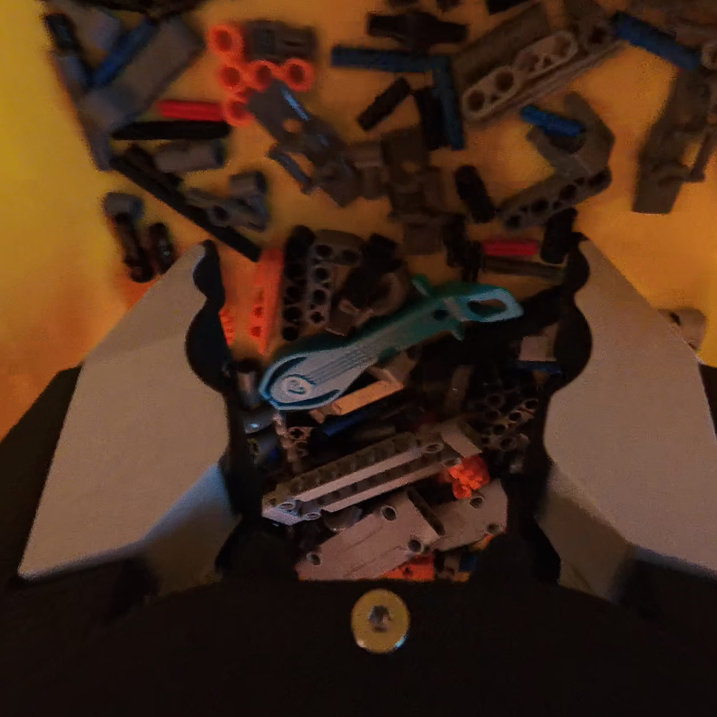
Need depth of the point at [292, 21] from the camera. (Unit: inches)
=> Close to 4.3 inches.
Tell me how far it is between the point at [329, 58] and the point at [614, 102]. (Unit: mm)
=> They're about 75 millimeters apart.
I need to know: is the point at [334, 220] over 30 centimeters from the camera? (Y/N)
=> N
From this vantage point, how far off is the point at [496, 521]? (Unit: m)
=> Roughly 0.212 meters from the viewpoint.
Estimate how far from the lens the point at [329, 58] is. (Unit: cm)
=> Roughly 11.3 centimeters.
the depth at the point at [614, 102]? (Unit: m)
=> It's roughly 0.114 meters from the lens.
